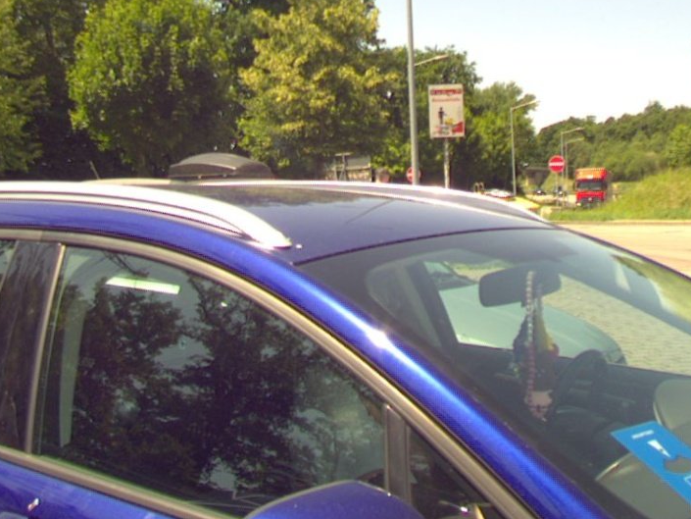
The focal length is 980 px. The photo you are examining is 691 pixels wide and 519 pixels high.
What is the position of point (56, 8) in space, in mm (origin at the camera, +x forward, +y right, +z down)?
(44346, -13652, -11473)

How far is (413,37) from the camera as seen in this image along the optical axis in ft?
88.7

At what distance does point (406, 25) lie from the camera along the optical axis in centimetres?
2696

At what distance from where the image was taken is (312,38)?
23157 mm

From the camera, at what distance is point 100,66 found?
3324 cm

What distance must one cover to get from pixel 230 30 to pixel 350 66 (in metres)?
45.6

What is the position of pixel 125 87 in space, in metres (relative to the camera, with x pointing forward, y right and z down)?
(33.49, -7.73, -5.84)

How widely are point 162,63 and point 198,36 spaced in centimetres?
200

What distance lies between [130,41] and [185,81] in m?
2.43

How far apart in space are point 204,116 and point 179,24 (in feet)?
12.3

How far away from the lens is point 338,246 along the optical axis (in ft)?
8.26

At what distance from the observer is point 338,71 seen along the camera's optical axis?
76.8 feet

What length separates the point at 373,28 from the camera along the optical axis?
23873 millimetres

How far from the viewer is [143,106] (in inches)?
1341

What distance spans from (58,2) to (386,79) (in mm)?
30796

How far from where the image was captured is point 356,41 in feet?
79.2

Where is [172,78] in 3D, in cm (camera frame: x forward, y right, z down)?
(3416, -618, -625)

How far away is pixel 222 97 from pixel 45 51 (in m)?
15.4
